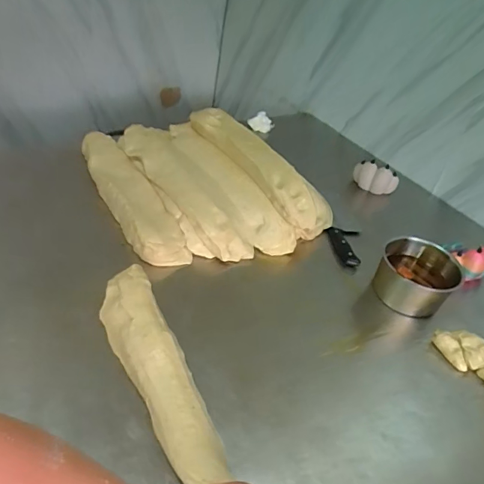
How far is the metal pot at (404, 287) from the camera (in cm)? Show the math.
Edges: (382, 256), (460, 286)
True span ≈ 17.3 cm
Span in the image = √((460 - 382)² + (286 - 256)²) = 84 px
Focal length ≈ 420 px
Distance from the camera = focal length × true span / span in the image = 420 × 17.3 / 84 = 86.5 cm
